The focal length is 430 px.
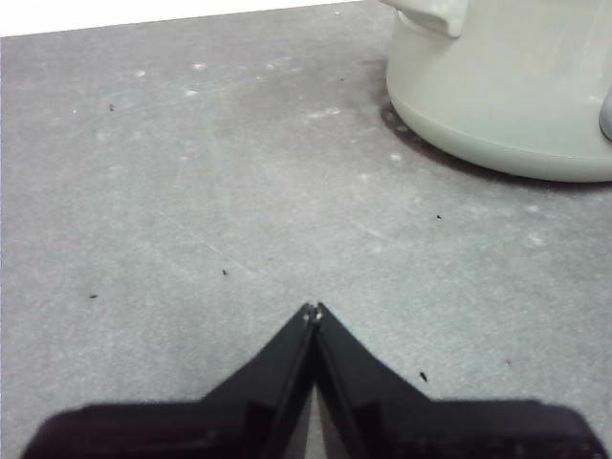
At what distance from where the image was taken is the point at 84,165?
0.34 metres

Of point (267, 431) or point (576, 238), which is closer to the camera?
point (267, 431)

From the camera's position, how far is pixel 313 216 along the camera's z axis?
29.4cm

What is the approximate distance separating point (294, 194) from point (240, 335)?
12.2 centimetres

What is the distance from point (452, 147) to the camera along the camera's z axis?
0.32m

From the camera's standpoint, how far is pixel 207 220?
0.29 meters

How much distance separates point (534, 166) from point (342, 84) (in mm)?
229

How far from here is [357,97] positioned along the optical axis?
431 mm

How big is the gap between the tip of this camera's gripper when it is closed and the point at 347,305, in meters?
0.11

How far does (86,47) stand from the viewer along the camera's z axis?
0.55m

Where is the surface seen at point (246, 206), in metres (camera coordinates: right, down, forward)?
(-0.047, -0.017, 0.303)

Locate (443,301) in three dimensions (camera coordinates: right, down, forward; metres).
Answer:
(0.071, 0.039, 0.238)

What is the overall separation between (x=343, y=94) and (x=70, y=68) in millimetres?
314

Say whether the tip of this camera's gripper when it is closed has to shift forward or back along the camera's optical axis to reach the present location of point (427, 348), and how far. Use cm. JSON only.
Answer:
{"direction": "forward", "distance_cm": 8.3}

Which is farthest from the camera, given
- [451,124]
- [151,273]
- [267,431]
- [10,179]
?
[10,179]

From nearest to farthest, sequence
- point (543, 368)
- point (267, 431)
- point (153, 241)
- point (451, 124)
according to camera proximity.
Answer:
point (267, 431)
point (543, 368)
point (153, 241)
point (451, 124)

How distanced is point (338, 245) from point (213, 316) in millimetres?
88

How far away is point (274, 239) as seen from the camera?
0.910ft

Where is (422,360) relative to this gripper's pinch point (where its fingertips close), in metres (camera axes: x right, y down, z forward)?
(0.053, 0.036, 0.079)

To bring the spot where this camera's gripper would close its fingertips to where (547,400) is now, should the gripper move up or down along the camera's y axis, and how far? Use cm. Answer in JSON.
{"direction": "down", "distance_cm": 4.9}

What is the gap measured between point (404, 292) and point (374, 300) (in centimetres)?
1.9

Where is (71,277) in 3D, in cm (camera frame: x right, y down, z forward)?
(-14.1, 2.8, 25.5)

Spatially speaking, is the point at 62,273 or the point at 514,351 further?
the point at 62,273

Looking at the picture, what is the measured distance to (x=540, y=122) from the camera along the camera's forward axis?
0.27 m

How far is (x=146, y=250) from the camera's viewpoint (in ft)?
0.89

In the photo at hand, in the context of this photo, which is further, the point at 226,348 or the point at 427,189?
the point at 427,189

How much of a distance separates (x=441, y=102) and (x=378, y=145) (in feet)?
0.23
